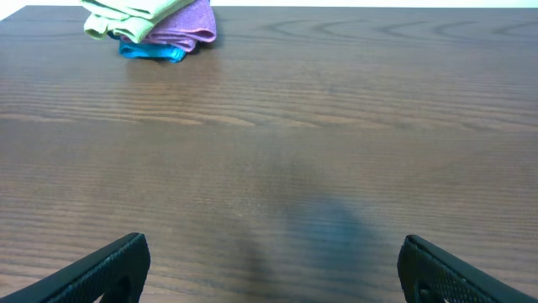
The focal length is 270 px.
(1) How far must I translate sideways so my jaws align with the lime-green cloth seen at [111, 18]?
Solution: From here, 19.9 centimetres to the left.
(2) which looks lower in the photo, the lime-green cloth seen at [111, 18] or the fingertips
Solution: The fingertips are lower in the photo.
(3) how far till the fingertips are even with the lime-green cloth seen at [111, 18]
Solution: The lime-green cloth seen at [111, 18] is 30.2 centimetres ahead.
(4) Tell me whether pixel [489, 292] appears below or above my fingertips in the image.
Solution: Pixel [489, 292] appears below the fingertips in the image.
